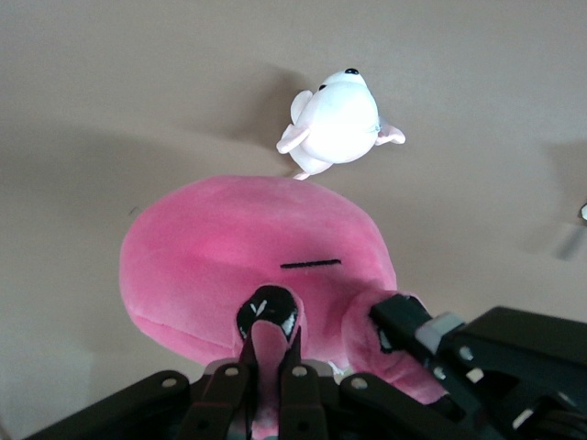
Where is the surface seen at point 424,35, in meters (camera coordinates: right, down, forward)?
(0.201, -0.297, 0.554)

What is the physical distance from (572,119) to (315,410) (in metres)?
0.849

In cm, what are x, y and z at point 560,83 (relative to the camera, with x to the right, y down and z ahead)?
(49.1, -26.1, 65.5)

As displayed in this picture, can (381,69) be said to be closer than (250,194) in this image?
No

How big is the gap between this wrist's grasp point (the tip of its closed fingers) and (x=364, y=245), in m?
0.077

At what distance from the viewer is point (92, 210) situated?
533 mm

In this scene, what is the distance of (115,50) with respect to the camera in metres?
0.460

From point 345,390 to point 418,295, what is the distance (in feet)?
2.381

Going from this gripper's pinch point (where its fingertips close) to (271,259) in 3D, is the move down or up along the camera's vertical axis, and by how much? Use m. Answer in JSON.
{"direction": "up", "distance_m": 0.044}

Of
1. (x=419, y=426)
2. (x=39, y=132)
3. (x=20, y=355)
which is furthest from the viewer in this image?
(x=20, y=355)

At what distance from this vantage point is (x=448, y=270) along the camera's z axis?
772mm

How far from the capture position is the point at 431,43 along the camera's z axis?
0.563 meters

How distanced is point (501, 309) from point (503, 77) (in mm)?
597

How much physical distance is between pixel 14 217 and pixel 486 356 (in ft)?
2.002

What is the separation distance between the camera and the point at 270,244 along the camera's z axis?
0.186m

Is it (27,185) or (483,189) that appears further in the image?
(483,189)

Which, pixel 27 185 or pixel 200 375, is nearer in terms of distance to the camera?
pixel 27 185

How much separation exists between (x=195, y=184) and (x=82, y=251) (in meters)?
0.438

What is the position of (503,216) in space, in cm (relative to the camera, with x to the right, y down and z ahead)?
(44.1, -1.5, 75.1)

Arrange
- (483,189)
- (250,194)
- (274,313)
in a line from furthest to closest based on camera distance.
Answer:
(483,189) > (250,194) > (274,313)

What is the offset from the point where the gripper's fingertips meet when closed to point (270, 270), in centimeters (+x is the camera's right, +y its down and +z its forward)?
(-0.3, -3.9, 1.5)

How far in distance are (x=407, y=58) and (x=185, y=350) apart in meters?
0.553

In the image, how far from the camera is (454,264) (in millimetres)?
769

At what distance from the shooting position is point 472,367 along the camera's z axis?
0.152m

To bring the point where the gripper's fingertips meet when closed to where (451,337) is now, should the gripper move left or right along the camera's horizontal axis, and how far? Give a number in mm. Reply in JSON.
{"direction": "right", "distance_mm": 79}

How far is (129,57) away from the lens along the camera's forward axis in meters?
0.467

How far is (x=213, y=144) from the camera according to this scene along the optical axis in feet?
1.770
